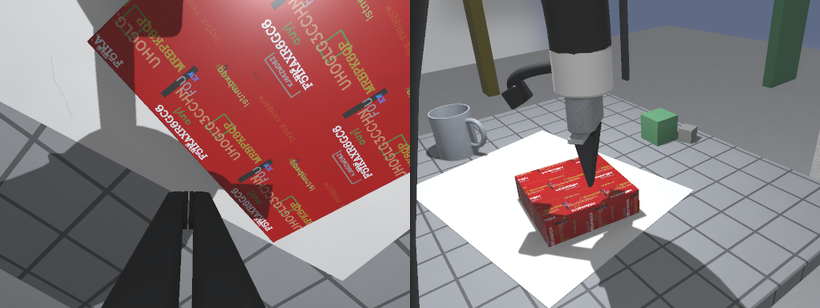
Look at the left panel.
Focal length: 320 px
how far the box at [320, 73] from the point at [40, 11]
Answer in m. Round it. Just the number.
0.14

Check whether the distance from the camera to the box at [320, 73] is below 0.056 m.
No.

Find which of the point at [389, 205] and the point at [40, 11] lies farther from the camera.
point at [389, 205]

please estimate depth for the point at [407, 298]
Answer in m. Round it. Just the number.
0.26

Need to know the nearer one: the point at [363, 297] or the point at [299, 151].
point at [299, 151]

What's nearer the camera in this picture, the point at [49, 19] or the point at [15, 220]?
point at [49, 19]

